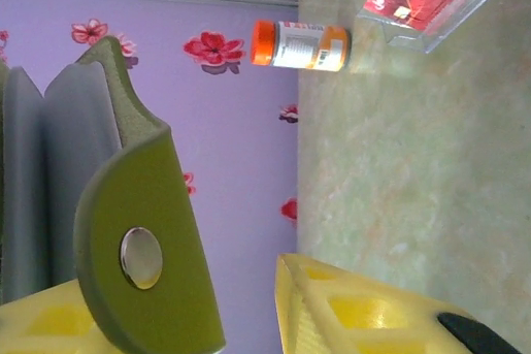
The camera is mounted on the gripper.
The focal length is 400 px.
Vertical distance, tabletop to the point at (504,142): 0 cm
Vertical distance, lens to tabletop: 18 cm
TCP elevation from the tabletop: 17 cm
